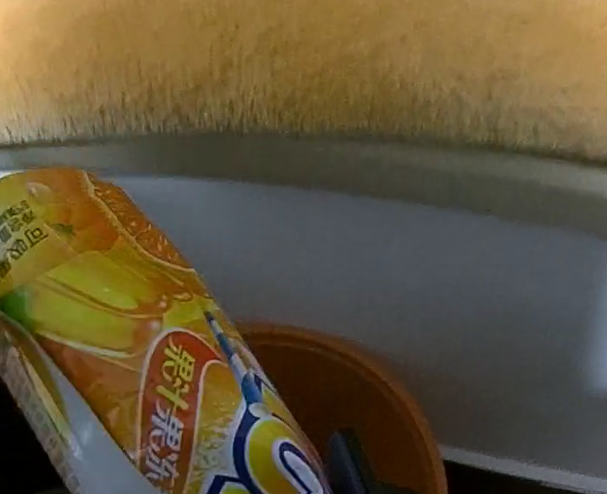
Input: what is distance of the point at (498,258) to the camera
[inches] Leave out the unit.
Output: 9.0
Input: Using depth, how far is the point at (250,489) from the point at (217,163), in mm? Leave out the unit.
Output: 135
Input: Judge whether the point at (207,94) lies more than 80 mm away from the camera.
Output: Yes
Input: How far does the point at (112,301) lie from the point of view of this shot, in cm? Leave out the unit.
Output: 9.2
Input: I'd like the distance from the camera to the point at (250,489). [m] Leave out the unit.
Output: 0.081
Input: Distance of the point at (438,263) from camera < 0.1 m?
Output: No
